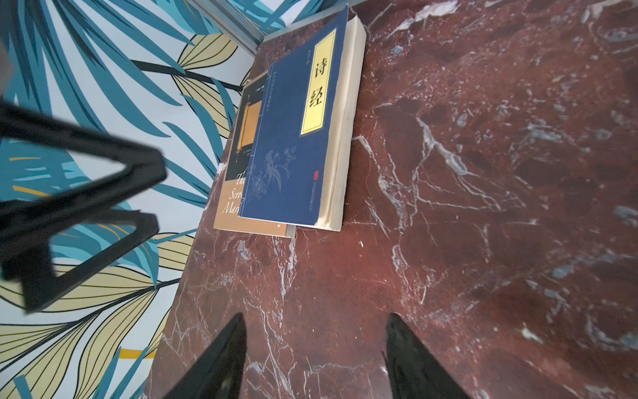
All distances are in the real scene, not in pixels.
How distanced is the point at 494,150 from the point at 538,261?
0.062m

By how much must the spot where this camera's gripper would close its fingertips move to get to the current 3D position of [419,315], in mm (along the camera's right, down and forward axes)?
(68, 21, 49)

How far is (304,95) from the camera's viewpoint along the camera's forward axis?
227mm

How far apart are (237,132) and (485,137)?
0.960ft

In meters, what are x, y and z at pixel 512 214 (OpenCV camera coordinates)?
(0.113, 0.010, 0.127)

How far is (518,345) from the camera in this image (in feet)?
0.372

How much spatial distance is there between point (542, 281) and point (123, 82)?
19.07 inches

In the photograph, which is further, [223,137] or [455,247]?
[223,137]

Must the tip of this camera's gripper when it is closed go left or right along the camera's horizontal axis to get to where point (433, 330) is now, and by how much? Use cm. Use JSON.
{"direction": "right", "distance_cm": 7.3}

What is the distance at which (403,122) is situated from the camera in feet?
0.597

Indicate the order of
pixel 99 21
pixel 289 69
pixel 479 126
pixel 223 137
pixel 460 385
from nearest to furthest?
1. pixel 460 385
2. pixel 479 126
3. pixel 289 69
4. pixel 99 21
5. pixel 223 137

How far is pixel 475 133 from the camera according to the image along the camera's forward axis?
5.80 inches

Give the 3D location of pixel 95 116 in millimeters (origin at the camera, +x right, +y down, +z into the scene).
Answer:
(-302, -102, 310)

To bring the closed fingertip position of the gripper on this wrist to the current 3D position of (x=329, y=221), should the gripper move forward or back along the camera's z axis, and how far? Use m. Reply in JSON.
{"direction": "forward", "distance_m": 0.083}

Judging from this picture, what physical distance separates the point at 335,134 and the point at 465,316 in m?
0.145

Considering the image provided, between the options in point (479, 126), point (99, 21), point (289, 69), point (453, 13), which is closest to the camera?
point (479, 126)

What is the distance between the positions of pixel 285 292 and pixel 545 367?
0.585 feet

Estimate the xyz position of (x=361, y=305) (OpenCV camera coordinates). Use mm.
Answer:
(36, 77, 169)

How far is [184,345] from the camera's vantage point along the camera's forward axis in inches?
12.46

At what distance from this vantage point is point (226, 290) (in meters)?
0.282

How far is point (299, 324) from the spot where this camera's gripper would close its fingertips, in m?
0.120

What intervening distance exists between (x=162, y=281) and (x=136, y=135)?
0.247 meters

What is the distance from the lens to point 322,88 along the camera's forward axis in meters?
0.206

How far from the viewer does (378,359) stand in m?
0.153

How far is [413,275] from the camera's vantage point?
0.151 metres

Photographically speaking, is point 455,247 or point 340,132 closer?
point 455,247
